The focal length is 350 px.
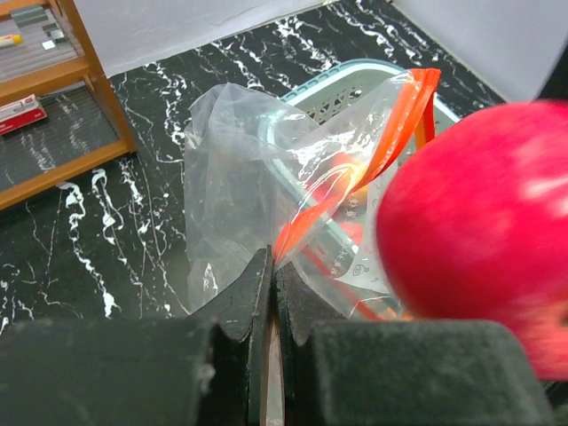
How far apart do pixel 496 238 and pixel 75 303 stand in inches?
17.24

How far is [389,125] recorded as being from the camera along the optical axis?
14.7 centimetres

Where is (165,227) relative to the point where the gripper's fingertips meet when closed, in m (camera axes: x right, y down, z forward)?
(-0.144, -0.003, 0.303)

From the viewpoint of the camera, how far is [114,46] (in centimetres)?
55.8

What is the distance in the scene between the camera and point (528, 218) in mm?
77

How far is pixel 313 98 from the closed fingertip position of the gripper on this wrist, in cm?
24.4

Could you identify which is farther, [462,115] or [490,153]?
[462,115]

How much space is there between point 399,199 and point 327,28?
672 millimetres

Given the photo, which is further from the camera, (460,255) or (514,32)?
(514,32)

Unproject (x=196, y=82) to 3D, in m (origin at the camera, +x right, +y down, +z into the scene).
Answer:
(-0.135, -0.222, 0.578)

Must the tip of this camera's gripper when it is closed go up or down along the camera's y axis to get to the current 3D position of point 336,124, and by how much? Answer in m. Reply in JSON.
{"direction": "up", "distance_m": 0.063}

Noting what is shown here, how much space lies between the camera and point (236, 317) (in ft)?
0.27

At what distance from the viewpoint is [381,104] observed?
15.7 cm

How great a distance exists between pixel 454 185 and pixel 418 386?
0.07 m

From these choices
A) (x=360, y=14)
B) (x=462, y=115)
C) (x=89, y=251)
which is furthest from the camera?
(x=360, y=14)

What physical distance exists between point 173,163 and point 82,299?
212 millimetres

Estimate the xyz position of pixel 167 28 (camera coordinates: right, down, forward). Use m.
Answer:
(-0.187, -0.317, 0.585)

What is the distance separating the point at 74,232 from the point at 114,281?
0.09 meters

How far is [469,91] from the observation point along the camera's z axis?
0.62 meters

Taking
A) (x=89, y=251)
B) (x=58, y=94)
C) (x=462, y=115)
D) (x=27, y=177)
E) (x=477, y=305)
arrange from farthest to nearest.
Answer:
1. (x=462, y=115)
2. (x=58, y=94)
3. (x=27, y=177)
4. (x=89, y=251)
5. (x=477, y=305)

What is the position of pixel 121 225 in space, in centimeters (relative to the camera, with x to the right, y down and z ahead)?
(-20.2, 1.4, 44.9)

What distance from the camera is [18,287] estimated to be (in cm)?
40.2

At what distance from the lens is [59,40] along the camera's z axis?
374 millimetres

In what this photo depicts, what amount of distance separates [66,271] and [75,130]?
8.65 inches

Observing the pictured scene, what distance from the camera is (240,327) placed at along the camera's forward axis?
7.2 centimetres

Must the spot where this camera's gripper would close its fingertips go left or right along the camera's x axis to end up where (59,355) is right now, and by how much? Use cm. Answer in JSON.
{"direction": "left", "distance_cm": 1.8}

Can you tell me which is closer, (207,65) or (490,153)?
(490,153)
